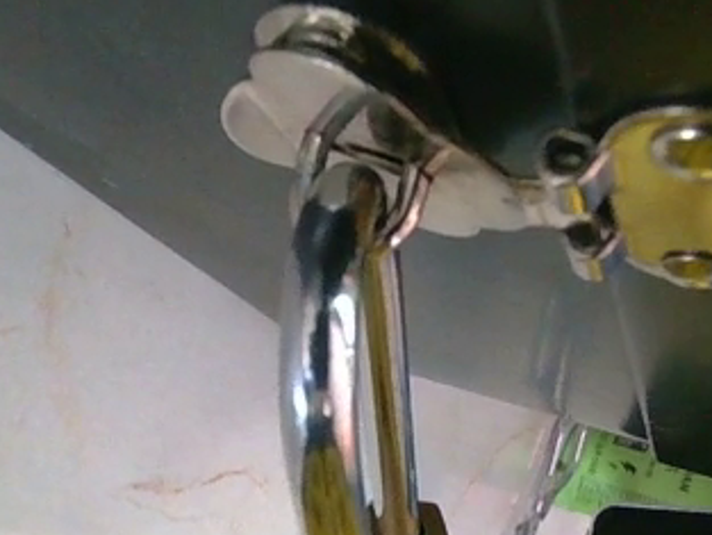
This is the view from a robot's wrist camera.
does the spot at column 60, row 117 sit closer to the lens than the spot at column 301, row 374 does no
The spot at column 462, row 183 is how far from the spot at column 533, row 146? Tell me briefly. 6 millimetres or so.
Can you tell how far the spot at column 533, row 146 is from the camera? Answer in a sentence. It's 61 millimetres away.
camera to the spot at column 490, row 7 distance pls
Tell me briefly. 50 millimetres from the camera.
Please tell me the depth of the spot at column 497, row 196 as seen from the camera. Tell me briefly. Depth: 65 millimetres.
